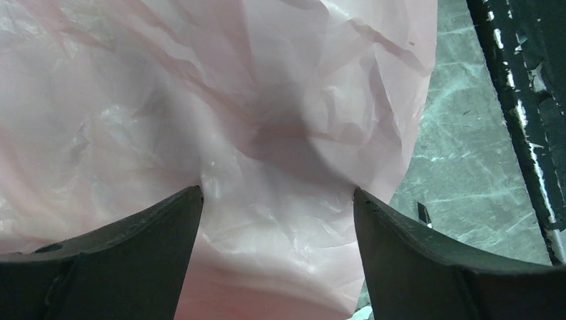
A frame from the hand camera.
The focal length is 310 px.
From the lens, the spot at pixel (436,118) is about 15 cm away.
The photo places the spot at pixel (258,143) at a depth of 14 cm.
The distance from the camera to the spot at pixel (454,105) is 15 cm.
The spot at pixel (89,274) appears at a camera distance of 7 cm.
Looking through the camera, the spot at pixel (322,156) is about 14 cm away.
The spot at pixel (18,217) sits 15 cm from the camera.
